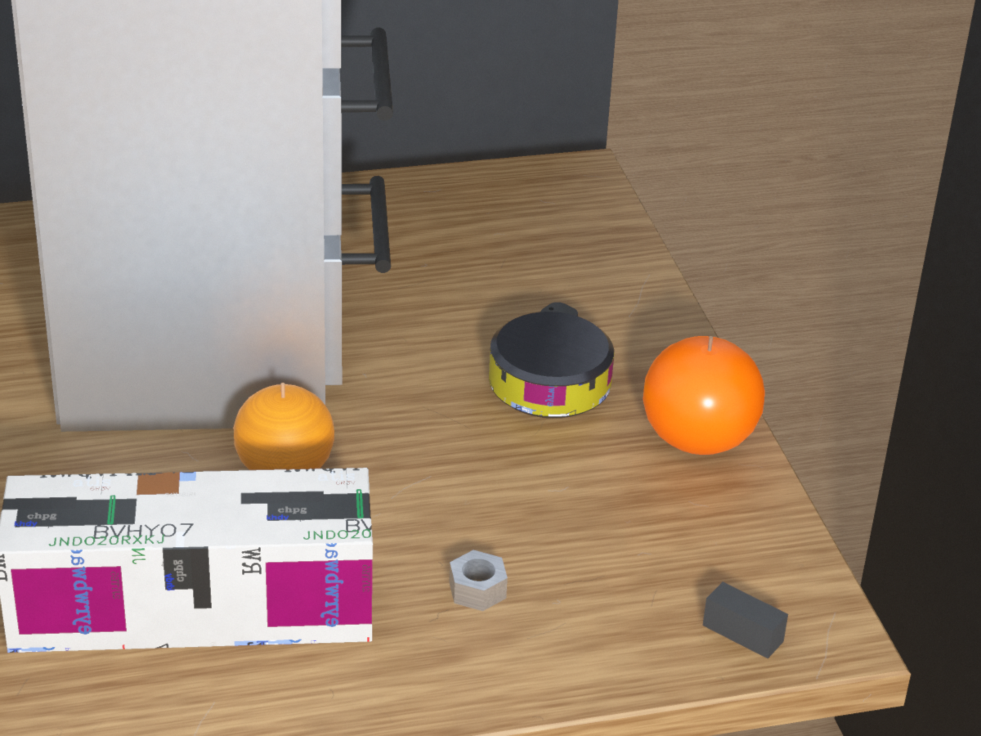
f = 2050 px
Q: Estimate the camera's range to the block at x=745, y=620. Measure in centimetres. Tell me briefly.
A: About 121 cm.
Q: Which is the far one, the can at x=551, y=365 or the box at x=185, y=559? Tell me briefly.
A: I'd go with the can.
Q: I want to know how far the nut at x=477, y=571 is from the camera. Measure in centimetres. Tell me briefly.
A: Somewhere near 126 cm.
